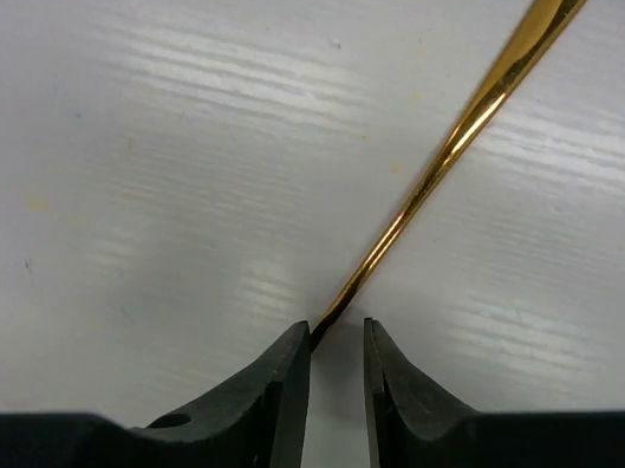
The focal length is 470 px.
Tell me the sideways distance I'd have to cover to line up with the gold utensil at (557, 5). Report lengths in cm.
right: 6.2 cm

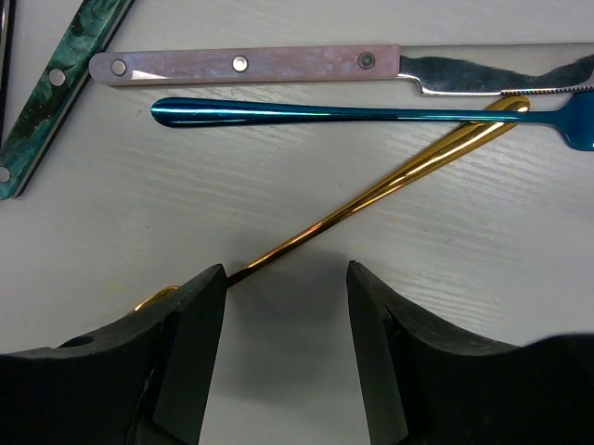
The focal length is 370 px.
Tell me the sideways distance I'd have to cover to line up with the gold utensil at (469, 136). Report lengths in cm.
right: 7.0 cm

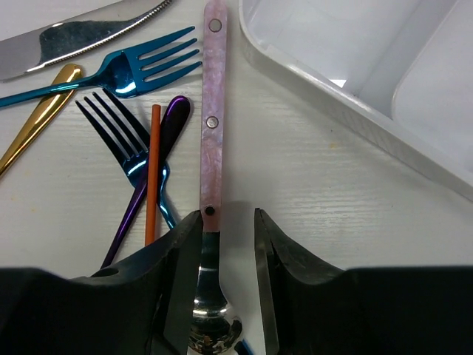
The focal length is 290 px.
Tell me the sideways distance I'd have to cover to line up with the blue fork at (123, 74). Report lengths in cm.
left: 5.4 cm

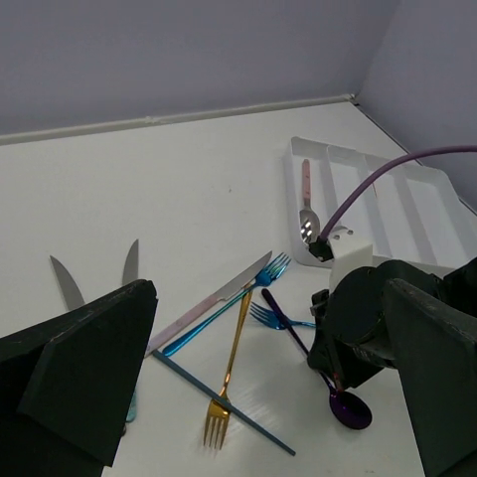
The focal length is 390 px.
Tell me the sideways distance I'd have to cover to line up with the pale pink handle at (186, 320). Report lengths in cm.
left: 10.8 cm

